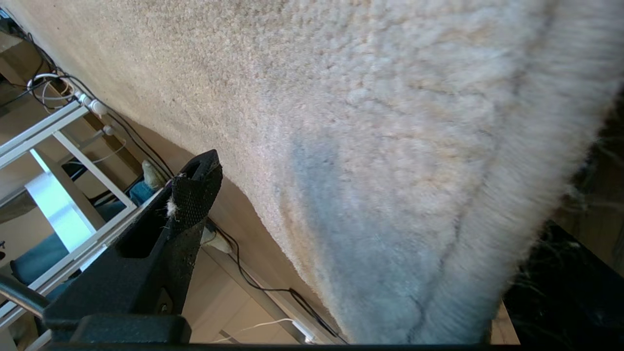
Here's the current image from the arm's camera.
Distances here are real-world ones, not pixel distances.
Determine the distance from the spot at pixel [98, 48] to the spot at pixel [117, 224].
71.9 cm
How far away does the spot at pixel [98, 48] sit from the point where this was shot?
44.1 cm
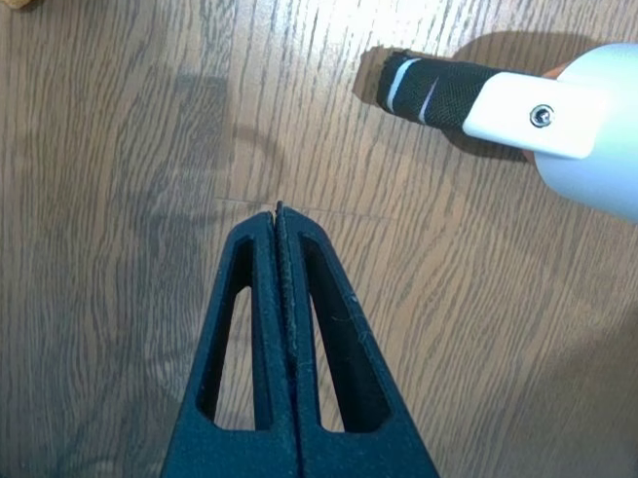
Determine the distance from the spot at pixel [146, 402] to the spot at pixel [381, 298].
18.7 cm
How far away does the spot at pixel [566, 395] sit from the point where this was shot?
47.7 cm
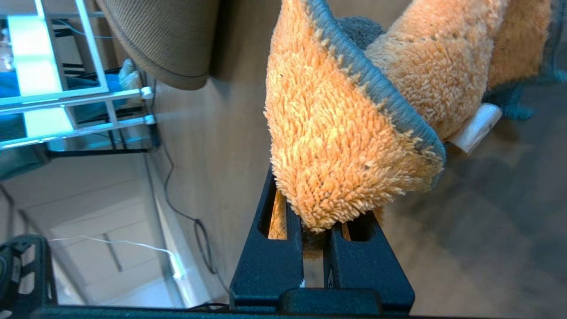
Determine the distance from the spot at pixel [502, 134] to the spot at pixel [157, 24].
34.2 cm
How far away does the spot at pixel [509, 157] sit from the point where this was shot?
15.4 cm
